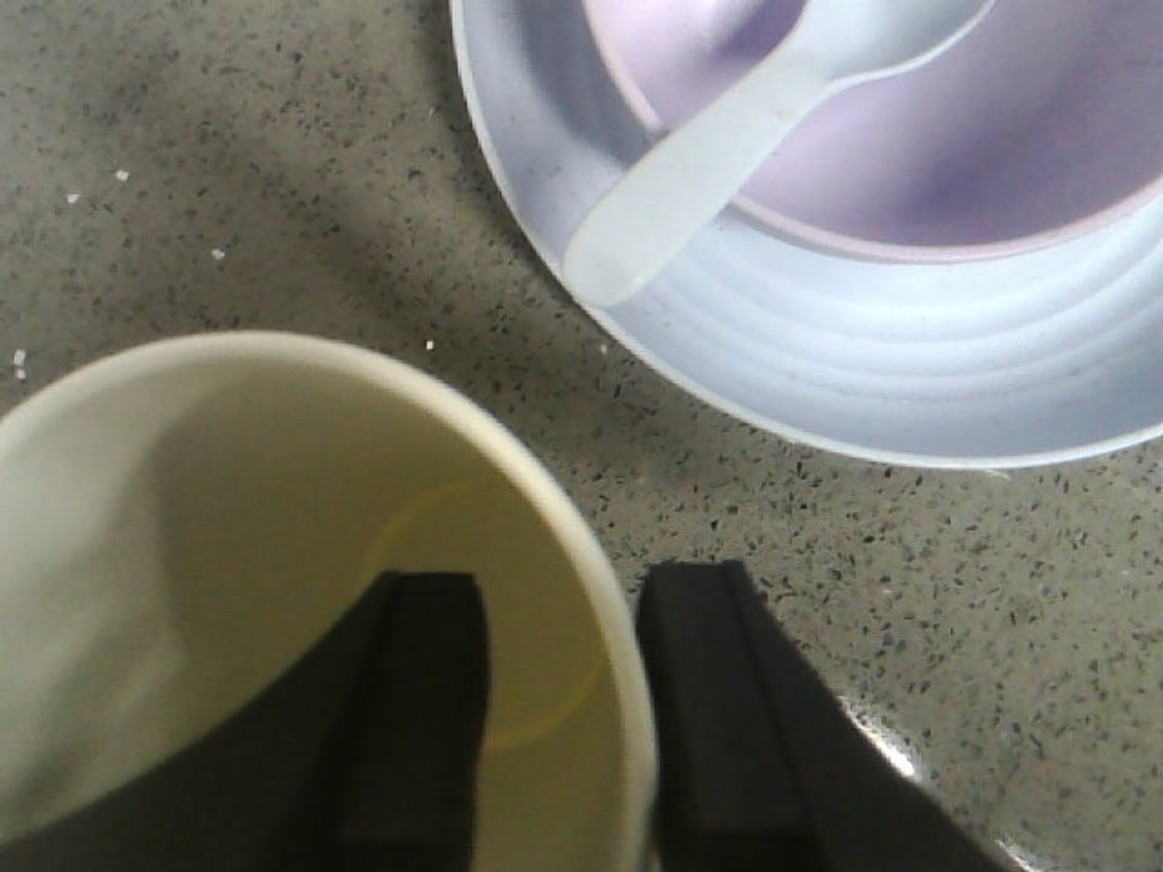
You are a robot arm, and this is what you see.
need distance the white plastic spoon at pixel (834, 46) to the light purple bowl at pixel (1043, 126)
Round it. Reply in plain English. 5cm
